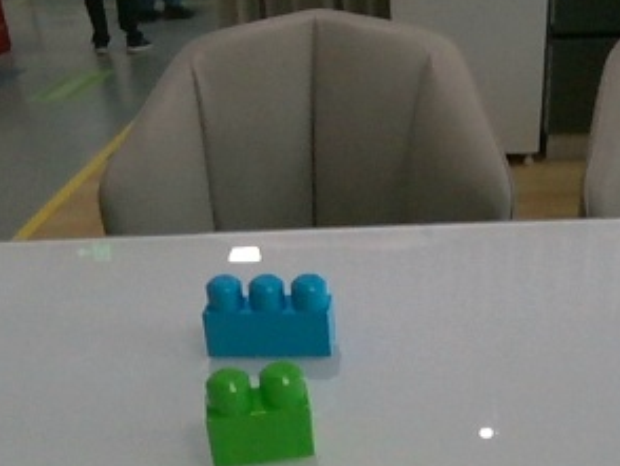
Relative to the camera, the point at (595, 184) sits at a depth of 36.2 inches.
Relative to the camera, the point at (599, 382) sits at a depth of 22.7 inches.
Relative to the camera, the point at (308, 197) sits at a depth of 40.8 inches.
Relative to the camera, the point at (465, 277) sits at a depth of 30.0 inches.
Relative to the camera, the point at (599, 408) sits at a depth of 21.5 inches.
Relative to the camera, the point at (214, 136) sits at a depth of 40.1 inches.
